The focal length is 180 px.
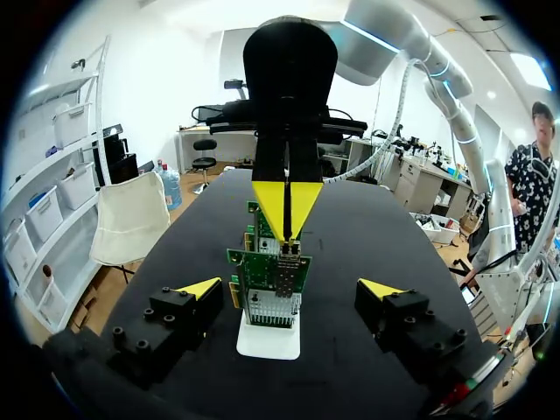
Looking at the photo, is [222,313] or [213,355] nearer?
[213,355]

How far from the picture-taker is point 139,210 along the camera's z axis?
0.902m

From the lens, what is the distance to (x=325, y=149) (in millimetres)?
2683

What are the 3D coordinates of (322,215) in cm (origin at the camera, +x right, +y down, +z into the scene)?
(8.9, 0.4, 47.8)

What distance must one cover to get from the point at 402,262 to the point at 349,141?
255.3cm

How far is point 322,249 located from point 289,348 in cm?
21.5

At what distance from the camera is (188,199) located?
6.452ft

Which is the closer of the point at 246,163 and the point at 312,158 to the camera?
the point at 312,158

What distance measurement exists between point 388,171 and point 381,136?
0.505 m

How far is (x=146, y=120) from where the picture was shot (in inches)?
60.37

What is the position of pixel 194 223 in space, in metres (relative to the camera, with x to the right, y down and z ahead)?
(-0.222, 0.022, 0.396)

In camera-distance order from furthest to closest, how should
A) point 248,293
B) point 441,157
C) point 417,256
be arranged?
point 441,157 → point 417,256 → point 248,293

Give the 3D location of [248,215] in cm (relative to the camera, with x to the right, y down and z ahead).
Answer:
(-9.8, 0.4, 44.7)

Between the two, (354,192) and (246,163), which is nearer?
(354,192)

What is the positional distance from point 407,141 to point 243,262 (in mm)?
2323

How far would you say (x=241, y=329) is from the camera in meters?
0.204

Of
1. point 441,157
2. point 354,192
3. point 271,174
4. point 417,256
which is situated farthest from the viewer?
point 441,157

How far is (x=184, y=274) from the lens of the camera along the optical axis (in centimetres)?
27.1

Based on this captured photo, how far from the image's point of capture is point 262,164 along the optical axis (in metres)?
0.135

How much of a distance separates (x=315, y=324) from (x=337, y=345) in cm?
4.6

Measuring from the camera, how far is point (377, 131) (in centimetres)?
216.4

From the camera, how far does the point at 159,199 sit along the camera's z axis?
36.91 inches

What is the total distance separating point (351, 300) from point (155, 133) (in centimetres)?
266.4
